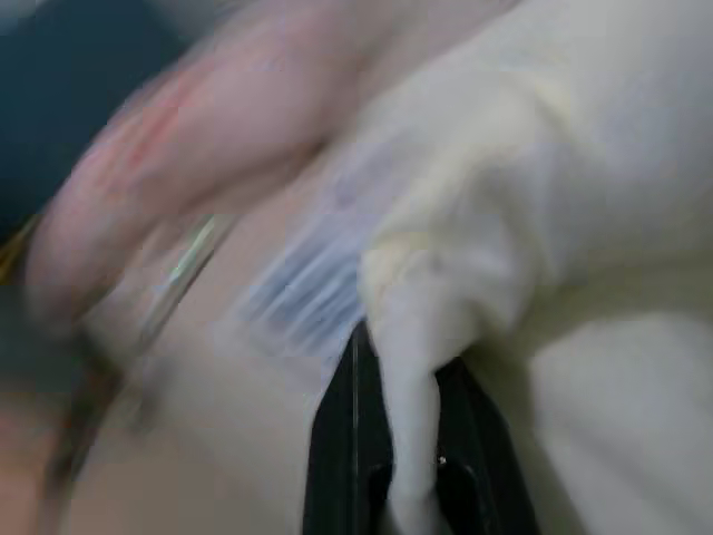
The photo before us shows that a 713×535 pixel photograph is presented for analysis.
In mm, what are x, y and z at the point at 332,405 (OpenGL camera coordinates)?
(-4, -22, -70)

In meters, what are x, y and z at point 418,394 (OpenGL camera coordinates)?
(0.010, -0.021, -0.072)

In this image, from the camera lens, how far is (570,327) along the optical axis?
0.284 feet

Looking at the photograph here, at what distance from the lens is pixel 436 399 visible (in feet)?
0.238

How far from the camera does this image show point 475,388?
77mm

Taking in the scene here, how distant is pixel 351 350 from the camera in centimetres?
7.3

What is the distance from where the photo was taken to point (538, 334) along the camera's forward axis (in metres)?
0.085

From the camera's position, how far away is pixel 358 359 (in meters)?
0.072

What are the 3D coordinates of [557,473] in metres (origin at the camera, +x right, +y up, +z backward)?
(0.036, -0.038, -0.081)

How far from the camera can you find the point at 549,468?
80mm

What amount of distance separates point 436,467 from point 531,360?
2.8 cm

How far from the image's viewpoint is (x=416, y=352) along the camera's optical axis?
7.4cm

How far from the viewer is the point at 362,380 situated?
7.0 cm
